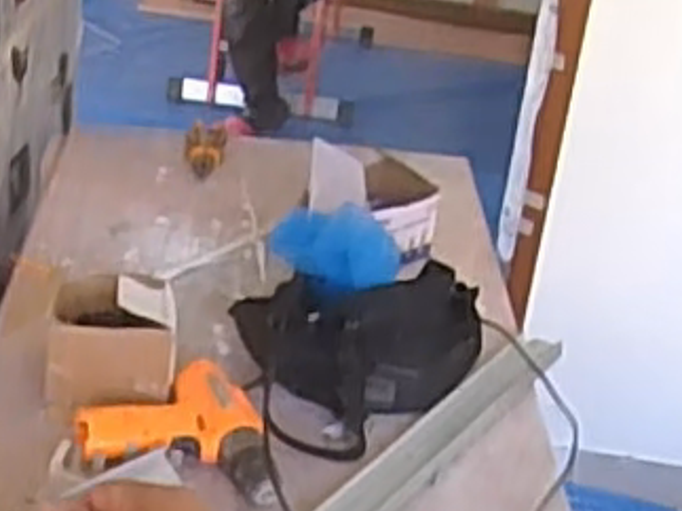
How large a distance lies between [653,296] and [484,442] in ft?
3.50

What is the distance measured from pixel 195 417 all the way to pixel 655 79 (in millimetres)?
1205

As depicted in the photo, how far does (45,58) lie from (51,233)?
37.4 centimetres

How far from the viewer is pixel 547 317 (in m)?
2.30

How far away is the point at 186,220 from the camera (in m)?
1.58

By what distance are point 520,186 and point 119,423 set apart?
104.4 cm

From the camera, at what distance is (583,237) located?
2235 millimetres

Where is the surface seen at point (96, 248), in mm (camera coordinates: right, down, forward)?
(-292, -9, 1513)

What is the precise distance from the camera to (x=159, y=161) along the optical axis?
5.667 feet

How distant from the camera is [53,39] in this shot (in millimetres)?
1826

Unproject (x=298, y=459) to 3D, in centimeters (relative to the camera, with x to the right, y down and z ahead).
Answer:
(-4.1, 19.5, 121.3)

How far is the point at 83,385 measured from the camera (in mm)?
1199

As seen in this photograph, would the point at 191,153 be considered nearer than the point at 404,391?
No

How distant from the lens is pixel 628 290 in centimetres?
224.8

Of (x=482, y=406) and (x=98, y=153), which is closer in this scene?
(x=482, y=406)

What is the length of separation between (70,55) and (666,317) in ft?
3.66

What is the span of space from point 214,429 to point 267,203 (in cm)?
51.6

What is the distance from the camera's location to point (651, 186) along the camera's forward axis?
7.136ft

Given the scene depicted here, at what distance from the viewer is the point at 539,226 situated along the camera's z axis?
205.1cm

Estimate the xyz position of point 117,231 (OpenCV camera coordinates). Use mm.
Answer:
(-274, -30, 1550)
